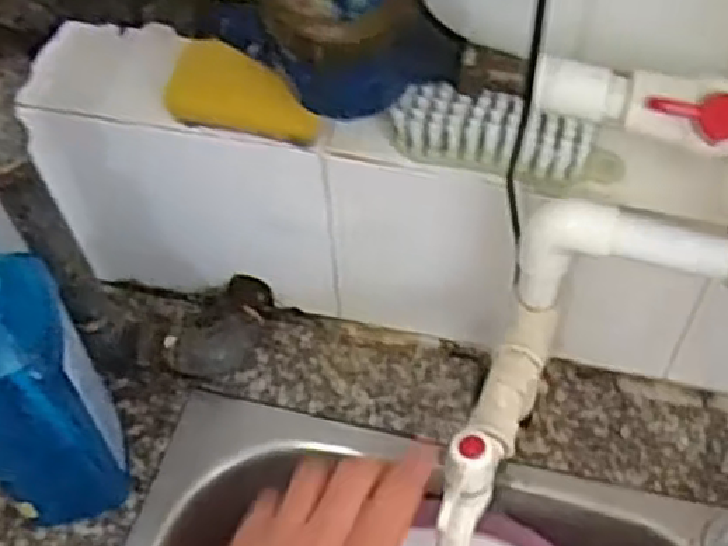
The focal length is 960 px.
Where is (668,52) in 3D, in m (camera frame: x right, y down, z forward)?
(0.188, -0.135, 0.577)

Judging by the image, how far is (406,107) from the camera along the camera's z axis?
58.1cm

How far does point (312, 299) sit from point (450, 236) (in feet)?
0.480

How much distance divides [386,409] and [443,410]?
0.137 ft

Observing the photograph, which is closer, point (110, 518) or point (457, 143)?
point (457, 143)

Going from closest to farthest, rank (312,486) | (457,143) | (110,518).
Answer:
(312,486) < (457,143) < (110,518)

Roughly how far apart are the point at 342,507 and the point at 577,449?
280 millimetres

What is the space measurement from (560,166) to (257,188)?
0.210m

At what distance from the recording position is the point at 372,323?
0.754 m

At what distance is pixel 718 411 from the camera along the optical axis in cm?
68.5

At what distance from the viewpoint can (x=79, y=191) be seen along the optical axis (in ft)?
2.323

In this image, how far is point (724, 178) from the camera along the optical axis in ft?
1.896

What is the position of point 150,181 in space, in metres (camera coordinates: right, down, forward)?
(-0.145, -0.063, 0.699)

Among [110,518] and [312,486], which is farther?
[110,518]

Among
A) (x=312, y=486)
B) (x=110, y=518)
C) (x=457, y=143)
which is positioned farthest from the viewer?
(x=110, y=518)

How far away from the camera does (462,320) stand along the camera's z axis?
70.2cm

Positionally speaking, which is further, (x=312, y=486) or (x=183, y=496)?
(x=183, y=496)

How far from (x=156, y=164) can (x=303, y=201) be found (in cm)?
11.0

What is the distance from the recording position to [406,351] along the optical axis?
729mm

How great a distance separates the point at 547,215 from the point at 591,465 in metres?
0.223

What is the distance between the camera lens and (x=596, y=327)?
694 millimetres

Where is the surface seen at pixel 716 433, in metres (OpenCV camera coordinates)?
(0.258, 0.117, 0.675)

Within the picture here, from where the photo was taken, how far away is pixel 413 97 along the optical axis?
1.912 feet
